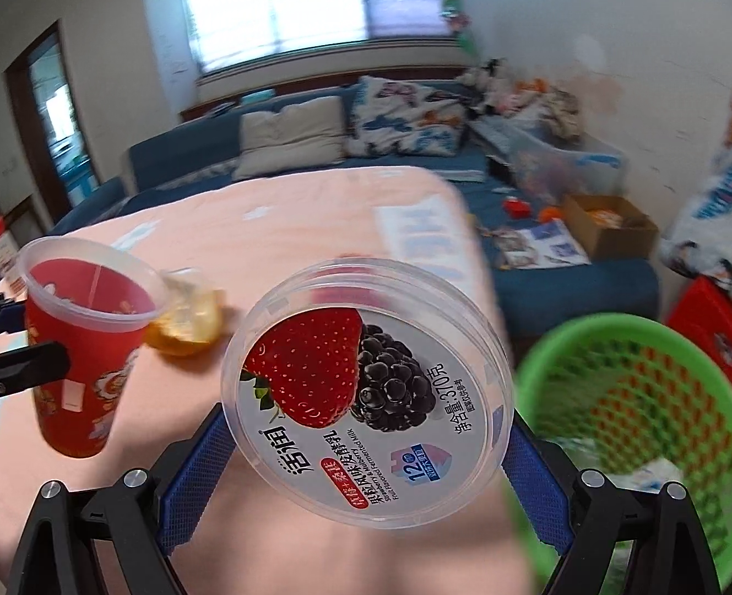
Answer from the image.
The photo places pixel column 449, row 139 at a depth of 154.7 centimeters.
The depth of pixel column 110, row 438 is 20.2 centimeters.
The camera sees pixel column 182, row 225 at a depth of 49.8 centimeters.
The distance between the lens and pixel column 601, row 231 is 72.6 centimeters.
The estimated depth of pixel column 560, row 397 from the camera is 28.4 centimeters.
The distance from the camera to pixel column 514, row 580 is 11.7 centimeters.
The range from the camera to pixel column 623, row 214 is 84.1 centimeters.
